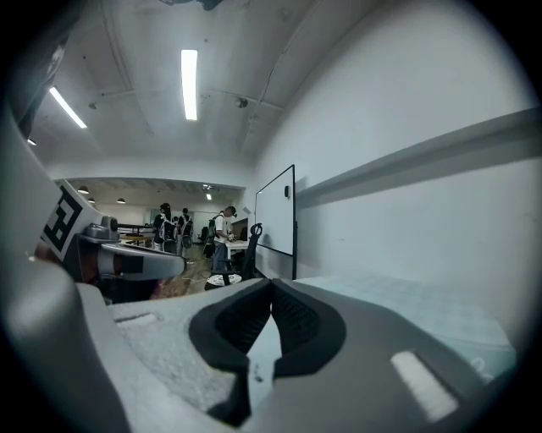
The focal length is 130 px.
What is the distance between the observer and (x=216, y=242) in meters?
2.675

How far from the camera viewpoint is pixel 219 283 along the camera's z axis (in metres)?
1.271

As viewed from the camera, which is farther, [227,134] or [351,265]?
[227,134]

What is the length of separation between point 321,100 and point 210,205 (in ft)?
16.871

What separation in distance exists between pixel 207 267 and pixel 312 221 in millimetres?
3112

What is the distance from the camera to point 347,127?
80.4 cm

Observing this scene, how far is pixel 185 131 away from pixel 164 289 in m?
3.362

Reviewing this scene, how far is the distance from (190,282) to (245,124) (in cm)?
343.4

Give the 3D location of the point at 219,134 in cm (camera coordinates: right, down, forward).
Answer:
(-125.8, -194.3, 264.5)

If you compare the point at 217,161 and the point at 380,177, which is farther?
the point at 217,161

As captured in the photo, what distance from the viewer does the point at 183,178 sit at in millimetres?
2621

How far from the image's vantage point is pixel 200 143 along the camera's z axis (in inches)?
111.35

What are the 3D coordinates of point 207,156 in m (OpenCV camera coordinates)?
(-1.636, -1.505, 2.891)

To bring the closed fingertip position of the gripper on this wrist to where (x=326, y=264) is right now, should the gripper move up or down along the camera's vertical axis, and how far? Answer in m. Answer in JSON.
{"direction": "down", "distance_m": 0.421}

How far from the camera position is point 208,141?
2868 millimetres

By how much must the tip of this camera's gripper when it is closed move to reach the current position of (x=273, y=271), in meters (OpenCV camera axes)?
(0.017, 0.947, 2.087)

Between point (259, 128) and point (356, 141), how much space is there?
7.485 ft

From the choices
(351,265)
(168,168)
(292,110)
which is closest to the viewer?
(351,265)

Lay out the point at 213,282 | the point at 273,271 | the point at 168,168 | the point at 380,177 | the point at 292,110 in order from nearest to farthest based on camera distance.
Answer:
the point at 380,177
the point at 213,282
the point at 292,110
the point at 273,271
the point at 168,168

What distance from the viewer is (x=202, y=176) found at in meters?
2.809

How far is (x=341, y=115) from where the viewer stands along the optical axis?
2.764 feet

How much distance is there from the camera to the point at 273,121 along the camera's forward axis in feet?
7.263

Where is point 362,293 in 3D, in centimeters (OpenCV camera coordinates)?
(44.1, 38.8, 50.0)

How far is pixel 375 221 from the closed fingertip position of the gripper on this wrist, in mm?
987

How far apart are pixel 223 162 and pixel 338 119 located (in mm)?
2865

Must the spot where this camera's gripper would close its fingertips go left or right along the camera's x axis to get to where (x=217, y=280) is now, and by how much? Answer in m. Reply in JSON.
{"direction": "left", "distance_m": 0.645}
